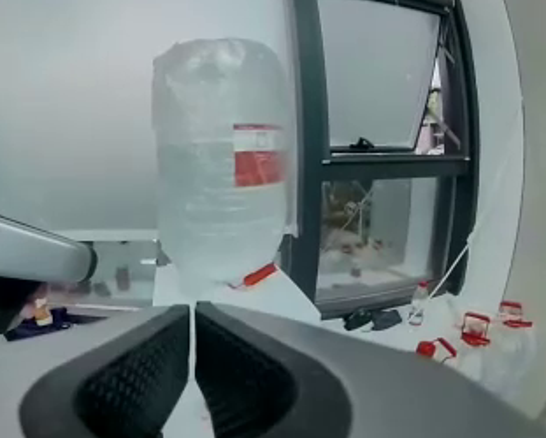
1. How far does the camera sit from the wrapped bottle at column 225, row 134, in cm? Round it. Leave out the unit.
39
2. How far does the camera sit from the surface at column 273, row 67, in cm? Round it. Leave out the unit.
42
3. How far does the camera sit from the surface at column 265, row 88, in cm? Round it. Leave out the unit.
41
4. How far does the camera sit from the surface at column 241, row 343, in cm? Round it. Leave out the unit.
9
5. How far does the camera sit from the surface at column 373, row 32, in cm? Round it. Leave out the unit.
110
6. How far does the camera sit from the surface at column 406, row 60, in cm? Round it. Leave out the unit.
123
